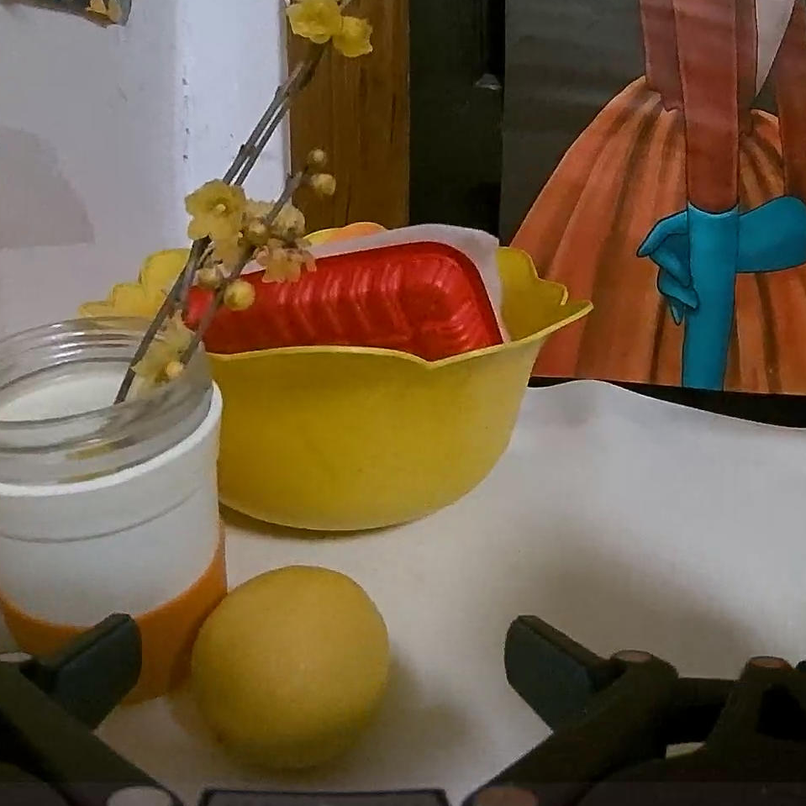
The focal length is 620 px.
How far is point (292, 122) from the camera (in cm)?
34.8
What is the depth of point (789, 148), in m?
0.486
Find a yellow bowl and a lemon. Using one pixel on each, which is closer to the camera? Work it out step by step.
Yellow bowl: at (333, 436), depth ≈ 21.4 cm
Lemon: at (291, 660), depth ≈ 15.5 cm
Compare the depths: 15.5 < 21.4
Closer to the camera: lemon
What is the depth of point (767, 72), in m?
0.446
